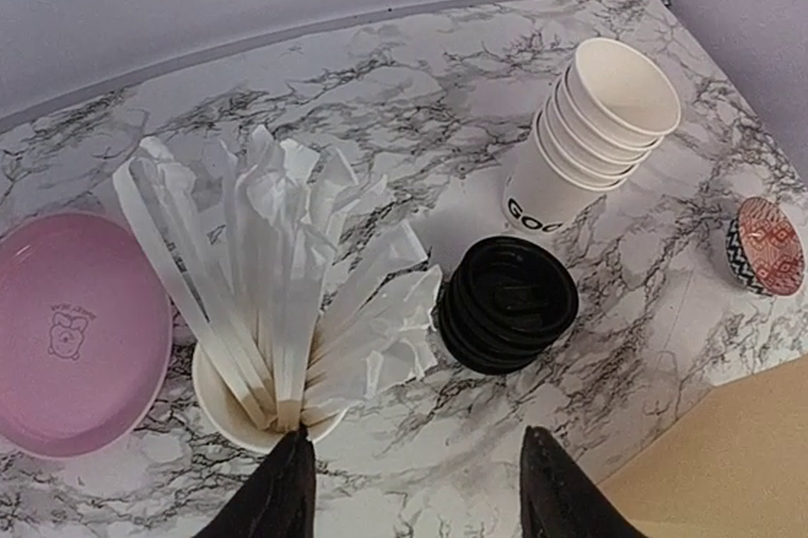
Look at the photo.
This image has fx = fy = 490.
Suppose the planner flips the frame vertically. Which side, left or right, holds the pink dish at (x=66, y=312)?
left
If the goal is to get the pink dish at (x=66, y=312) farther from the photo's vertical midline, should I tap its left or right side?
right
